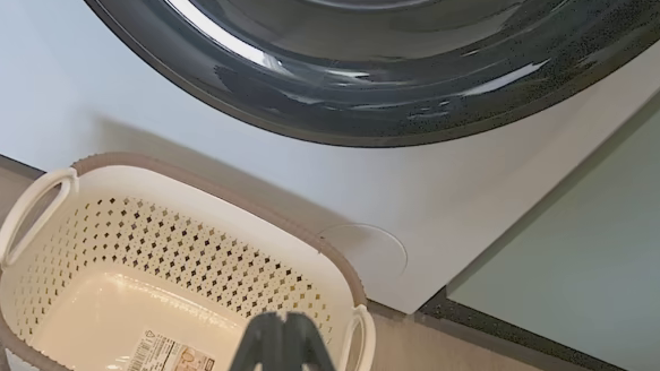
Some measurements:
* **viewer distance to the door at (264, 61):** 43.5 centimetres
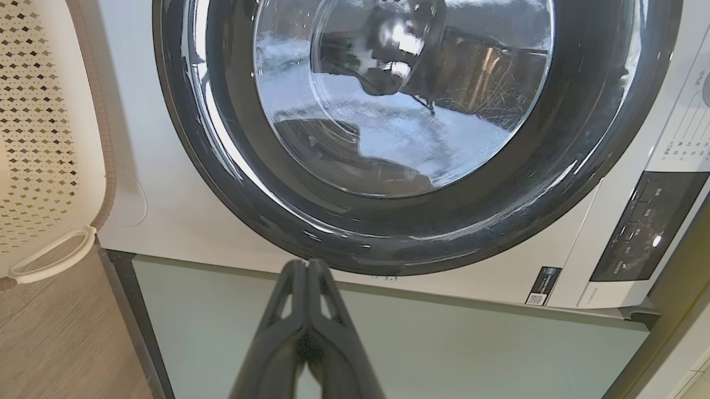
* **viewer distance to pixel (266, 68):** 42.9 centimetres
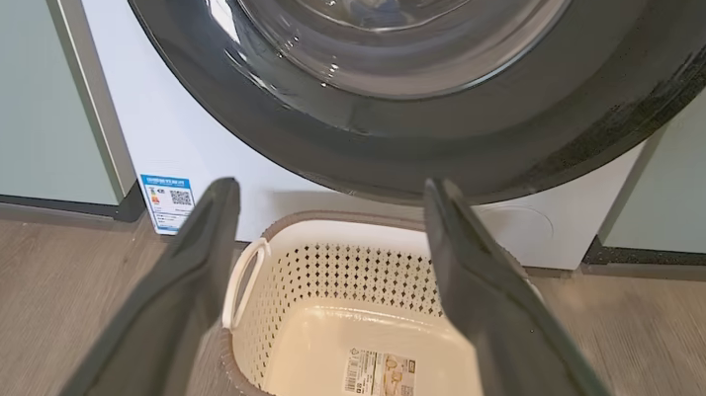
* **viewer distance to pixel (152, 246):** 73.3 centimetres
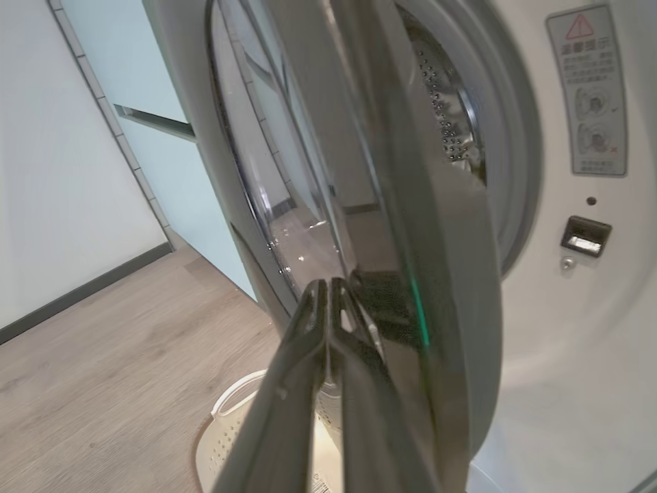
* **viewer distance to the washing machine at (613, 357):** 19.6 centimetres
